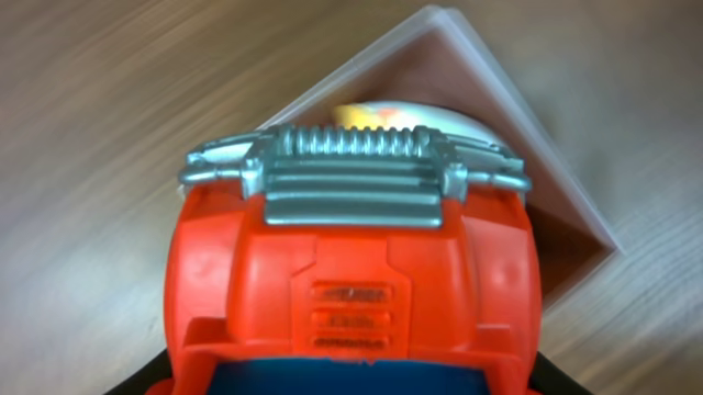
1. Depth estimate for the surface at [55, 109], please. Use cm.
About 29.6 cm.
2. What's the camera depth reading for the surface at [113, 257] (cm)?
29.3 cm or so.
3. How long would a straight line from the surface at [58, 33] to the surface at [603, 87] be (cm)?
I'd say 47.6 cm.
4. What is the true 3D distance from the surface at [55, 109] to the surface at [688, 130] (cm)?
Best guess: 55.3 cm.
